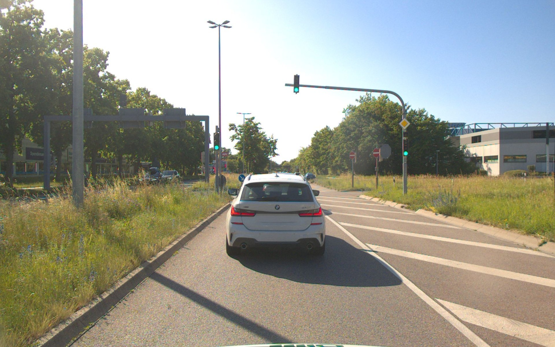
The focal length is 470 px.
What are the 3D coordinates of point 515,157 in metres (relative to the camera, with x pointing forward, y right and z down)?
(76.33, 38.22, -2.08)

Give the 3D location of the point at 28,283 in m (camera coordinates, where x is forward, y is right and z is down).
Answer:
(4.86, -2.64, 1.12)

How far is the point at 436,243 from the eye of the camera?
1036 centimetres

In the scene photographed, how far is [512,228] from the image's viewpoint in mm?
11926

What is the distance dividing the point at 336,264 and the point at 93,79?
195 feet

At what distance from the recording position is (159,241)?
8848 mm

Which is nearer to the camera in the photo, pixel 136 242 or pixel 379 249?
pixel 136 242

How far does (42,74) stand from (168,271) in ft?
137

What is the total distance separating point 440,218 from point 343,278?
10.2m

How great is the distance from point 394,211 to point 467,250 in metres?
9.38

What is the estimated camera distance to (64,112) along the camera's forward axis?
158 feet

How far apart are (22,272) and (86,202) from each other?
19.3 feet

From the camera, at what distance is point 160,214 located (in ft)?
39.9

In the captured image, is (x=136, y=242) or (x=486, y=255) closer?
(x=136, y=242)

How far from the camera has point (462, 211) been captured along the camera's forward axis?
1517 centimetres

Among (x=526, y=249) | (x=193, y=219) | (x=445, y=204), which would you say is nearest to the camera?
(x=526, y=249)

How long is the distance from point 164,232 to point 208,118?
1187 inches

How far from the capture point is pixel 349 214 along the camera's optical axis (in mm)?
16897

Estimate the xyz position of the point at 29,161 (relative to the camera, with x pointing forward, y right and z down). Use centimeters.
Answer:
(6066, -3279, -112)

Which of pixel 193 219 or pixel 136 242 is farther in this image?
pixel 193 219

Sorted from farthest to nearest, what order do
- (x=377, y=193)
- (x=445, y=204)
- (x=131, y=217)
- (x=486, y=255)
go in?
(x=377, y=193) > (x=445, y=204) > (x=131, y=217) > (x=486, y=255)

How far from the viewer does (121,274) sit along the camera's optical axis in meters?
6.23

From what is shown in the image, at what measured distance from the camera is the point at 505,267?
25.4 ft
